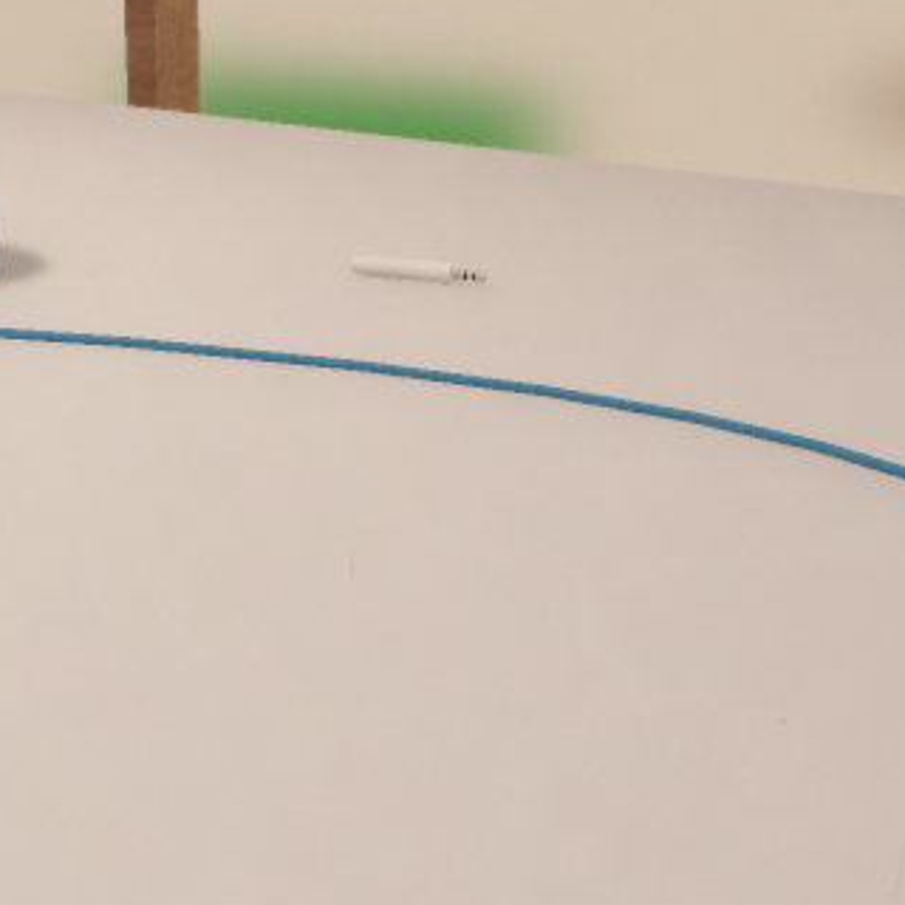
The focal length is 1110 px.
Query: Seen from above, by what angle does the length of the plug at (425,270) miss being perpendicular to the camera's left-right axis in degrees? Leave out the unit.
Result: 89
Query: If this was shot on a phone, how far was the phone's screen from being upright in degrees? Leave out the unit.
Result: 22
